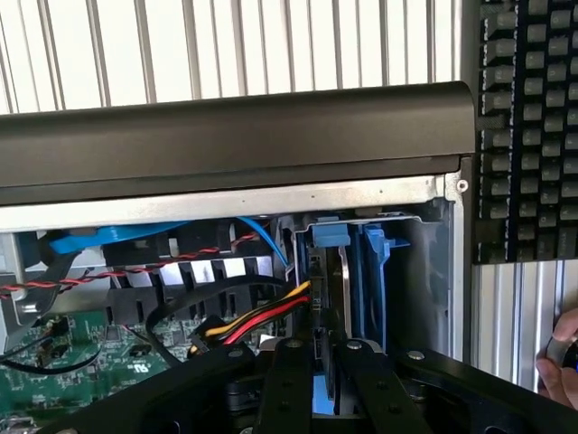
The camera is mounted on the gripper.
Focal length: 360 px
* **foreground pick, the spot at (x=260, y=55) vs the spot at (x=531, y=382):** spot at (x=260, y=55)
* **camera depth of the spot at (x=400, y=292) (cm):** 23
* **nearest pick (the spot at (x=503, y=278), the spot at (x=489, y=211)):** spot at (x=489, y=211)
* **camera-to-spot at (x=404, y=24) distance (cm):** 30
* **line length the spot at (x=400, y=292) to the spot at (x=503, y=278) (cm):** 17
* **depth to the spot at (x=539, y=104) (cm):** 27
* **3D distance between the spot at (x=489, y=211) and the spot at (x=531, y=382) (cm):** 20
